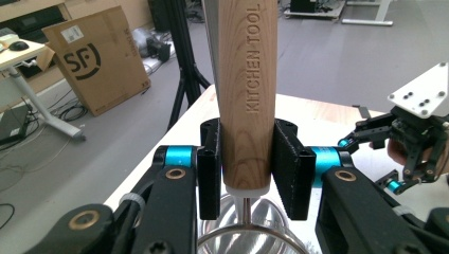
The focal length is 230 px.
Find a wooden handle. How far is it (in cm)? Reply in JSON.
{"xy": [247, 16], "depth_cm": 8.7}
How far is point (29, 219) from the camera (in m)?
1.103
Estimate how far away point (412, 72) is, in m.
1.841
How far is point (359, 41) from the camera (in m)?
2.344
